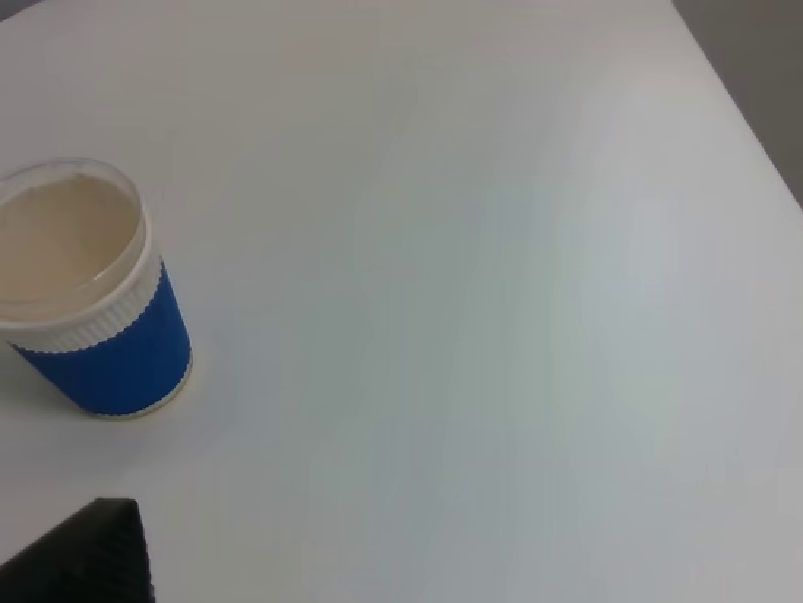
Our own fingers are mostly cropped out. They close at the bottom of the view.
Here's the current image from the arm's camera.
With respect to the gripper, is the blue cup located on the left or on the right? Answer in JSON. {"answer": "left"}
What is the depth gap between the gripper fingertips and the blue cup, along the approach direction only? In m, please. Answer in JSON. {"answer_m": 0.217}
